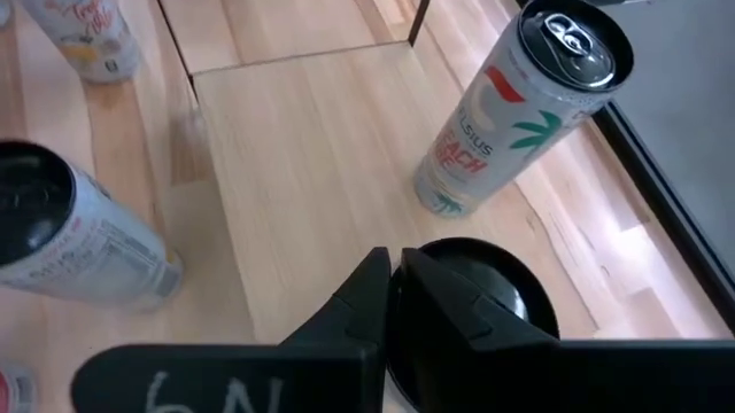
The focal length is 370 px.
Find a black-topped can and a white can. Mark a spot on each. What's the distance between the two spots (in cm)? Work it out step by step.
Black-topped can: pixel (557, 67), depth ≈ 15.5 cm
White can: pixel (83, 254), depth ≈ 15.7 cm
Offset in the image plane ≈ 21.5 cm
Depth offset = 15.7 − 15.5 = 0.2 cm
Distance = √(offset in the image plane² + depth offset²) = √(21.5² + 0.2²) = 21.5 cm
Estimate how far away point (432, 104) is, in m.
0.332
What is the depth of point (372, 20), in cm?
41.6
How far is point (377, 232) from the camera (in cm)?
27.9
